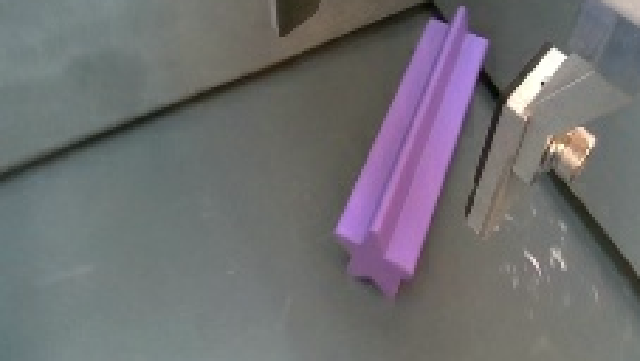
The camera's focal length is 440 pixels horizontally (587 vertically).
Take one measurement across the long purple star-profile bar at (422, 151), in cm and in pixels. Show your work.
Actual span ≈ 4.2 cm
Edge pixels: (378, 137), (450, 161)
Apparent span = √((450 - 378)² + (161 - 137)²) = 76 px
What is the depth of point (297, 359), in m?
0.223
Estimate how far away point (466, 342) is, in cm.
22.9
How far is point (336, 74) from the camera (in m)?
0.321
